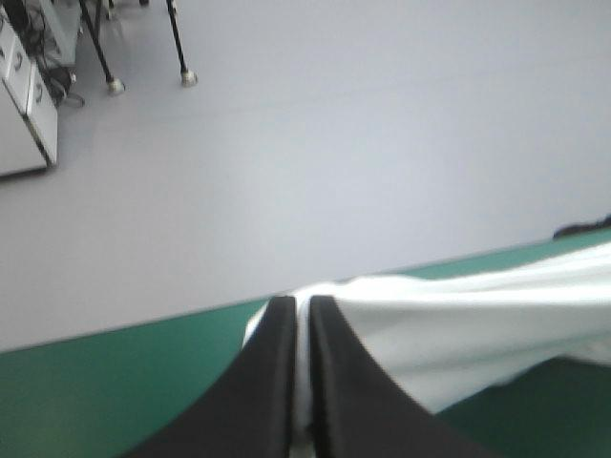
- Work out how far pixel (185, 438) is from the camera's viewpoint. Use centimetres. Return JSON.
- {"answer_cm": 6.2}
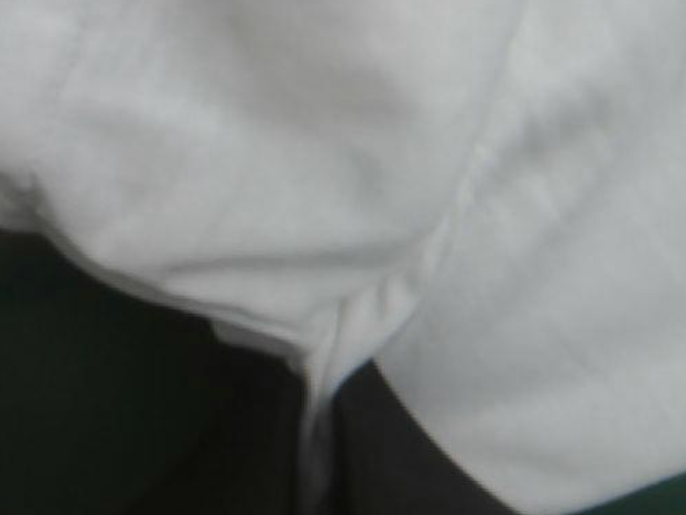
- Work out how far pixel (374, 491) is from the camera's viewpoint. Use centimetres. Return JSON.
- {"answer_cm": 7.3}
